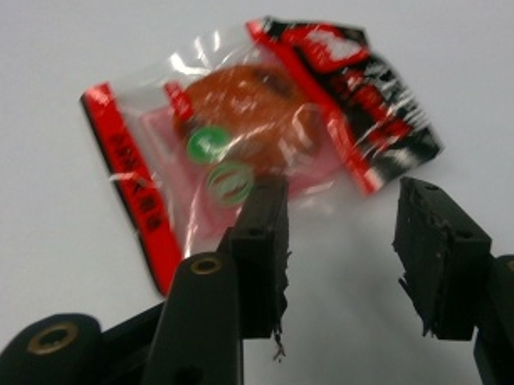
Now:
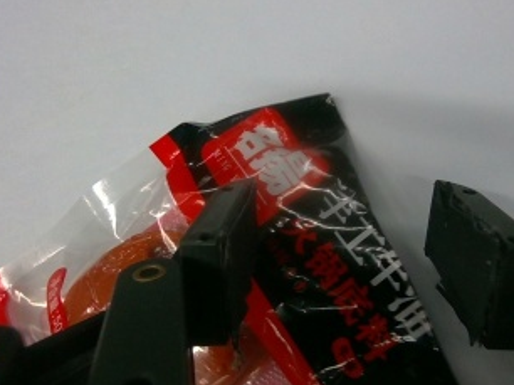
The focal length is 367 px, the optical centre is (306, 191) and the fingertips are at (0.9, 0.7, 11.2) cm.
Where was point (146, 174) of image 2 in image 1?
[238, 39]
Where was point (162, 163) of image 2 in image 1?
[250, 36]
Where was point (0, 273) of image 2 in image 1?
[110, 85]
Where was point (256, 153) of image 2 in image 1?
[319, 41]
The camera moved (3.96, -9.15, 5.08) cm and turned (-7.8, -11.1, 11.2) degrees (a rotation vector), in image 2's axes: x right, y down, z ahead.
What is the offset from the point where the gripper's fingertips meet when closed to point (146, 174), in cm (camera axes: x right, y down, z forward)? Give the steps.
In image 1: (238, 39)
Lens distortion: small
Corrected for the turn = (238, 39) rotated by (7.8, 11.1, -11.2) degrees = (273, -8)
Parallax in y = -8 - 174 = -182 px
Pixels from centre = -8 - 191 = -199 px
Depth = (focal length × move down - pixels from centre × move ahead) / parallax = (367 × (-9.15) - (-199) × 5.08) / (-182) = (-3358.05 - (-1010.92)) / (-182) = -2347.13 / (-182) = 12.9 cm
Right of the camera = (x - centre x) × depth / focal length = (146 - 306) × 12.9 / 367 = -5.6 cm
Down from the camera = (y - centre y) × depth / focal length = (174 - 191) × 12.9 / 367 = -0.6 cm
Offset = (right, down, depth) - fingertips = (-5.6, -0.6, 12.9) - (0.9, 0.7, 11.2) = (-6.5, -1.3, 1.7) cm
Is that point where the fingertips would close? no
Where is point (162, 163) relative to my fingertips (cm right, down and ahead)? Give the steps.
In image 1: (250, 36)
Lens distortion: small
Corrected for the turn = (250, 36) rotated by (7.8, 11.1, -11.2) degrees = (284, -15)
Parallax in y = -15 - 163 = -178 px
Pixels from centre = -15 - 191 = -206 px
Depth = (focal length × move down - pixels from centre × move ahead) / parallax = (367 × (-9.15) - (-206) × 5.08) / (-178) = (-3358.05 - (-1046.48)) / (-178) = -2311.57 / (-178) = 13.0 cm
Right of the camera = (x - centre x) × depth / focal length = (162 - 306) × 13.0 / 367 = -5.1 cm
Down from the camera = (y - centre y) × depth / focal length = (163 - 191) × 13.0 / 367 = -1.0 cm
Offset = (right, down, depth) - fingertips = (-5.1, -1.0, 13.0) - (0.9, 0.7, 11.2) = (-6.0, -1.7, 1.8) cm
Is that point where the fingertips would close? no
